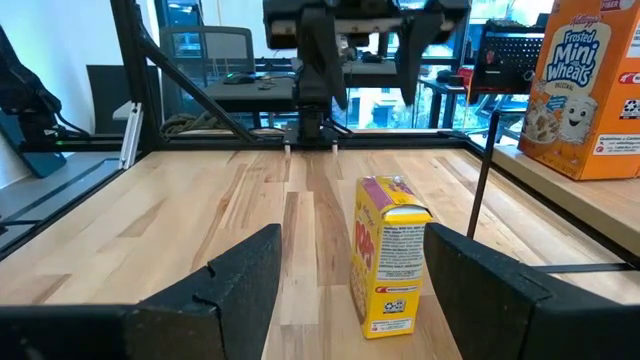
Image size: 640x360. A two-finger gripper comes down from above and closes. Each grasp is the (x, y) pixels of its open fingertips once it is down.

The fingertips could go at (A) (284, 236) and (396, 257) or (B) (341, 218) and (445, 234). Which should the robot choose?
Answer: B

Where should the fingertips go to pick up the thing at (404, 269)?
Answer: [[351, 224], [421, 220]]

